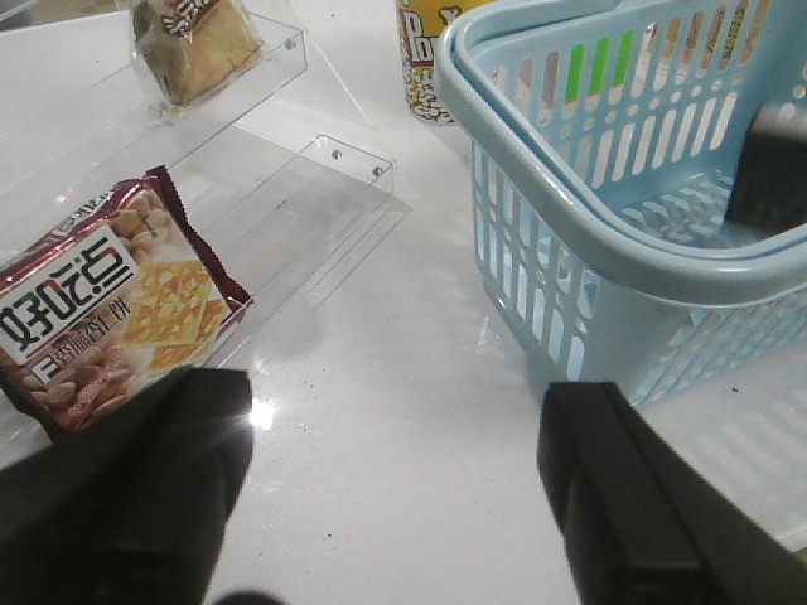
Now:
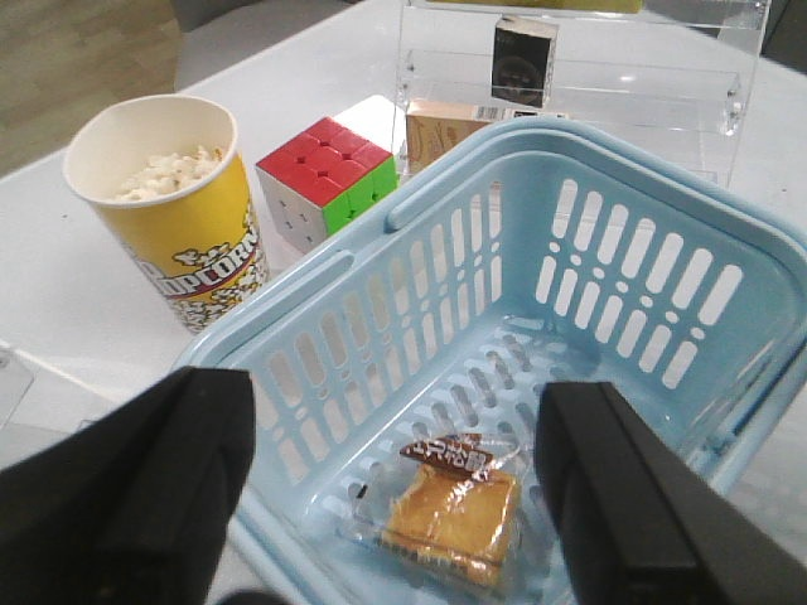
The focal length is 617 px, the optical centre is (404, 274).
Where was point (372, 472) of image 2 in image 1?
hidden
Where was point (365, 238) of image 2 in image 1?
out of view
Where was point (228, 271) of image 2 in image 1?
hidden
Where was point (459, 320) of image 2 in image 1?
[674, 148]
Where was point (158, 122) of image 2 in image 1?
out of view
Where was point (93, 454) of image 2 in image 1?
on the gripper
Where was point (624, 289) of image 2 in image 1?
out of view
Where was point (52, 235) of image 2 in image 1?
[317, 25]
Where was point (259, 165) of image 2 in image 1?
out of view
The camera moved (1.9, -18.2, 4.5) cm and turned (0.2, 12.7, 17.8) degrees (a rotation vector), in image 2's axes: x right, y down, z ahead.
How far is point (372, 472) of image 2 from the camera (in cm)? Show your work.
In image 1: hidden, so can't triangulate
Depth by eye ≈ 45.1 cm
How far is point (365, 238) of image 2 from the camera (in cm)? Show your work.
In image 1: out of view, so can't triangulate
Depth by eye ≈ 36.6 cm
